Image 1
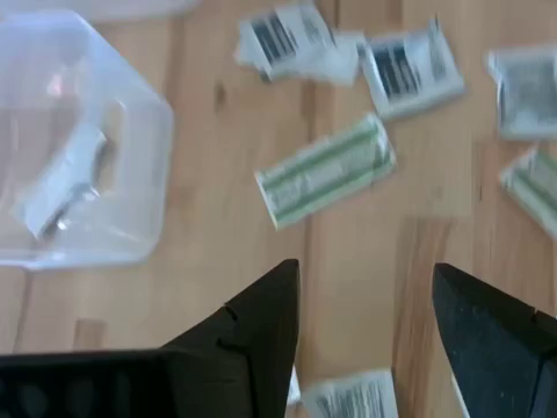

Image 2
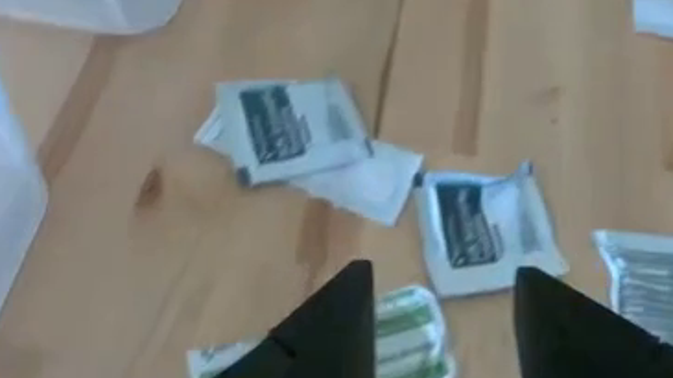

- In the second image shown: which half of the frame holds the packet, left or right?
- right
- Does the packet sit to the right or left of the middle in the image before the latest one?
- right
